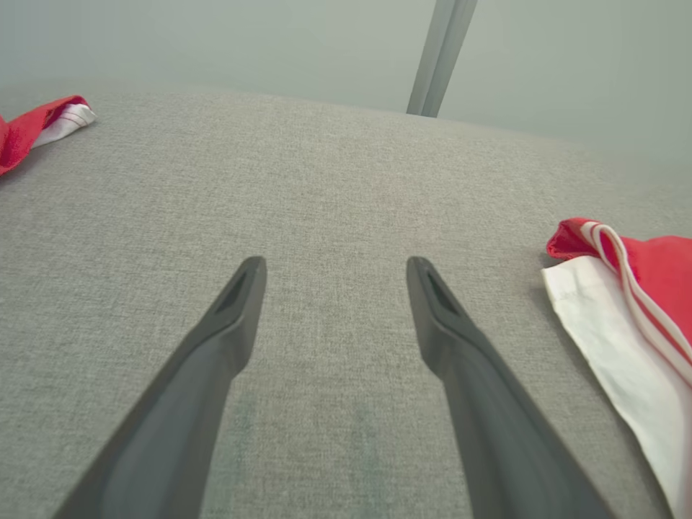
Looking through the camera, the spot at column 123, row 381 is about fourteen centimetres away.
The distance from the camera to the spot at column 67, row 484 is eleven centimetres.
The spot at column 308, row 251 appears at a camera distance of twenty centimetres.
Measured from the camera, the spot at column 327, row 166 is twenty-seven centimetres away.
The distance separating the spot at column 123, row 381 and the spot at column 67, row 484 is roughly four centimetres.
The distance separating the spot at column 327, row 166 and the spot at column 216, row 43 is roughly fifty-one centimetres.
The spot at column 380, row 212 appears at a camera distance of twenty-four centimetres.
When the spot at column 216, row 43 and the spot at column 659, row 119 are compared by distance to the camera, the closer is the spot at column 216, row 43.
